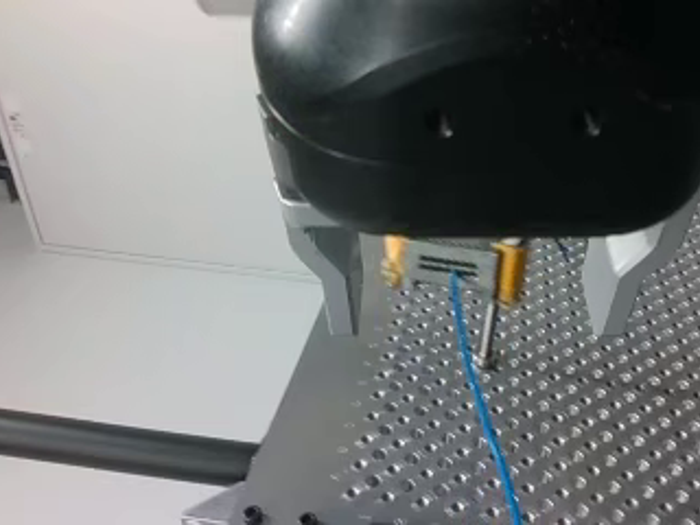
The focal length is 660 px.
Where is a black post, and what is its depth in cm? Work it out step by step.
Pixel: (71, 442)
Edge pixels: (100, 469), (105, 426)
Apparent span = sqrt((105 - 100)^2 + (469 - 426)^2) = 43 px
Physical span: about 2.8 cm
Depth = focal length * physical span / apparent span = 660 * 2.8 / 43 = 43.0 cm
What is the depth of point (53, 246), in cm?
177.4
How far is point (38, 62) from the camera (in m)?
1.46
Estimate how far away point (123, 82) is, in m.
1.46
